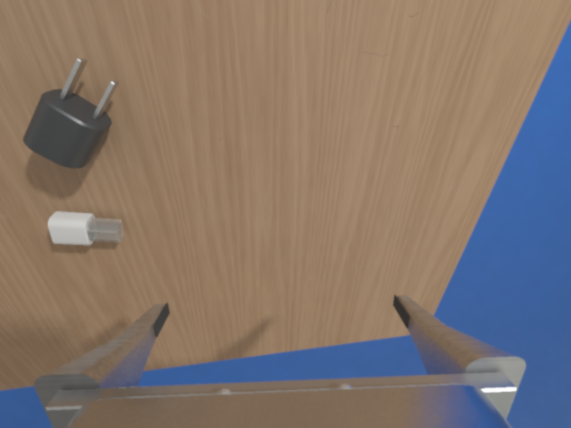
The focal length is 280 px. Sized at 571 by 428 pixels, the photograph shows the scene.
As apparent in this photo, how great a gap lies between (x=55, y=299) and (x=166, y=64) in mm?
173

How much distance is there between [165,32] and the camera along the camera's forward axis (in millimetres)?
120

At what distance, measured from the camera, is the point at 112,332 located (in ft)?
0.708

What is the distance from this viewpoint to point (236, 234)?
0.183 m

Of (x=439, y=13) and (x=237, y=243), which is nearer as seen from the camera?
(x=439, y=13)

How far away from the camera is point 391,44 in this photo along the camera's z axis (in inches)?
5.35

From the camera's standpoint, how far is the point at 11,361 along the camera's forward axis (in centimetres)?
21.7

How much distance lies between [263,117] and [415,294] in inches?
7.92

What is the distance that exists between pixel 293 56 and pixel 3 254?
200 mm

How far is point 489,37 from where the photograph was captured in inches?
5.54

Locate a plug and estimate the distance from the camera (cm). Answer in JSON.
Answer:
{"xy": [83, 228], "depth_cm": 15.1}

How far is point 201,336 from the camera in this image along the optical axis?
0.234 metres

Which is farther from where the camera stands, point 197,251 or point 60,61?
point 197,251

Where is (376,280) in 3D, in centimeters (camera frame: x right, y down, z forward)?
(7.4, 5.4, 22.9)

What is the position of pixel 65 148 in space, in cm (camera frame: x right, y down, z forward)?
(-9.2, -2.7, 11.8)

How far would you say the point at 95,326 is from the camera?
20.9cm

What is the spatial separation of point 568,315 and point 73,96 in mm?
2700
